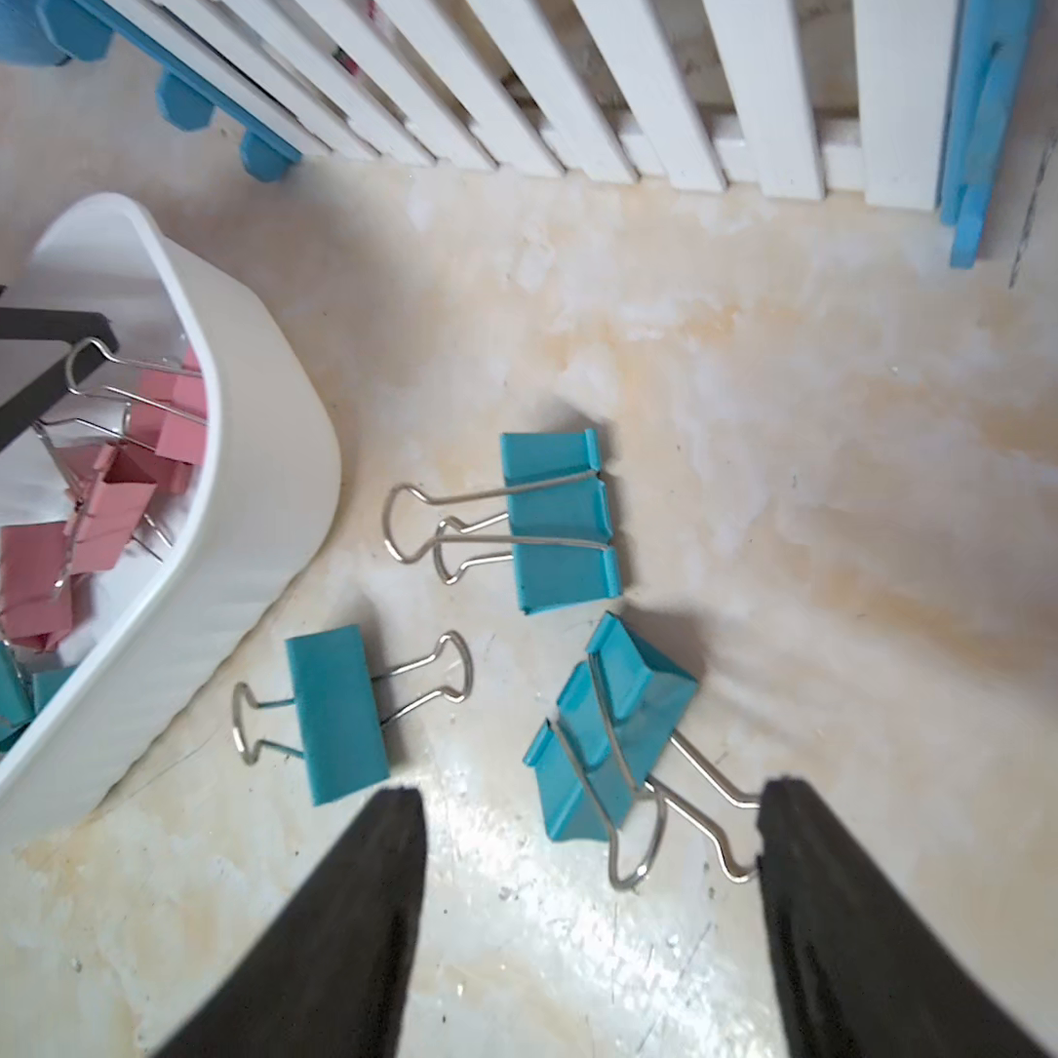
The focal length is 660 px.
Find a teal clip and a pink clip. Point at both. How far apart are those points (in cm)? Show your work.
Teal clip: at (560, 556), depth ≈ 19.6 cm
Pink clip: at (117, 490), depth ≈ 26.5 cm
Gap in the image plane ≈ 18.3 cm
Depth gap = 26.5 − 19.6 = 6.9 cm
Total distance = √(gap in the image plane² + depth gap²) = √(18.3² + 6.9²) = 19.6 cm
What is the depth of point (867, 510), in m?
0.177
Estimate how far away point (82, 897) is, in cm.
28.2
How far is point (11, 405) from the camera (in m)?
0.245
